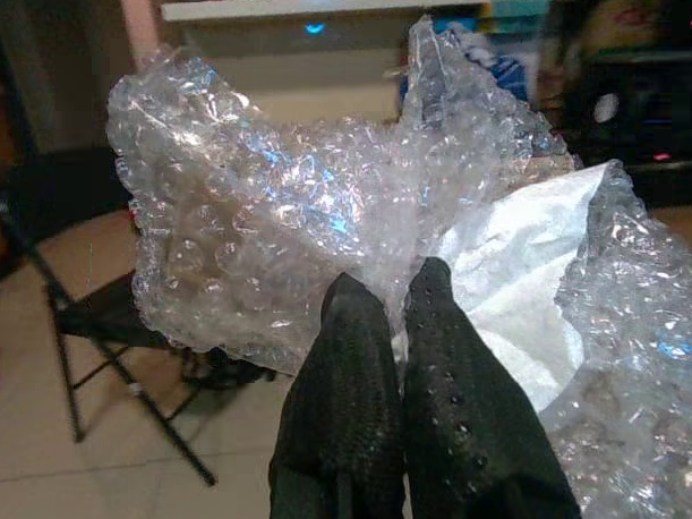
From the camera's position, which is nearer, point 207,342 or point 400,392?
point 400,392

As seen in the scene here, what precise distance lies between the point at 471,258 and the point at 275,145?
5.6cm

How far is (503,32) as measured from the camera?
1120 mm

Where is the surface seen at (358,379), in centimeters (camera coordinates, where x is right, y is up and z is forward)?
(0.2, -1.7, 6.4)

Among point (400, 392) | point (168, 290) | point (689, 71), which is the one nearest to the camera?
point (400, 392)

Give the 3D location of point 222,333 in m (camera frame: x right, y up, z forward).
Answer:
(-0.033, -0.020, 0.122)

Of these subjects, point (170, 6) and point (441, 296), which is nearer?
point (441, 296)

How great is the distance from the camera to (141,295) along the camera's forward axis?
13.1 centimetres

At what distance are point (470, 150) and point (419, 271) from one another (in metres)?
0.045

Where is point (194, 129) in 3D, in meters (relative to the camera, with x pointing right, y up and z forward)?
(-0.038, 0.032, 0.115)

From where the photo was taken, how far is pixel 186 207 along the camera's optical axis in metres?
0.116

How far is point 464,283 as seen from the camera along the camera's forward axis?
112 millimetres

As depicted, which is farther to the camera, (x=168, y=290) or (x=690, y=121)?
(x=690, y=121)

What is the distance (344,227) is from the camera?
10.1 centimetres

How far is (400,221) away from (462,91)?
0.154 feet

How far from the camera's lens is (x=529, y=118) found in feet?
0.438

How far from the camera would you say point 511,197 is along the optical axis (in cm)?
12.0

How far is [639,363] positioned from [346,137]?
9.1 cm

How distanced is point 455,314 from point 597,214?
81mm

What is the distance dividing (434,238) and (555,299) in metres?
0.038

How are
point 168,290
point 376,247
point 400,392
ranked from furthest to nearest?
1. point 168,290
2. point 376,247
3. point 400,392

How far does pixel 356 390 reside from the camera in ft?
0.206

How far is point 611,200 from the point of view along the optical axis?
0.133 metres
